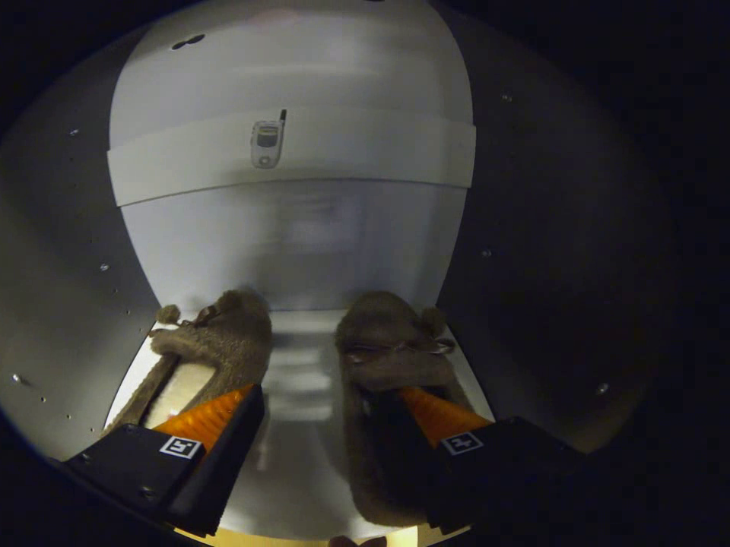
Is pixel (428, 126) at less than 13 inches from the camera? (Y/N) Y.
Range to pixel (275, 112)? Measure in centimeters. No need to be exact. The camera is 13 centimeters from pixel (275, 112).
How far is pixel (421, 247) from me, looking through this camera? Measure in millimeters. It's 225 millimeters away.
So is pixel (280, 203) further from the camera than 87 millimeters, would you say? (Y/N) Y.
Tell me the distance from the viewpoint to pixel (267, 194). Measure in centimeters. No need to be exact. Pixel (267, 194) sits about 17 centimeters away.
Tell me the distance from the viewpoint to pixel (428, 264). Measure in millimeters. Looks like 240 millimeters.
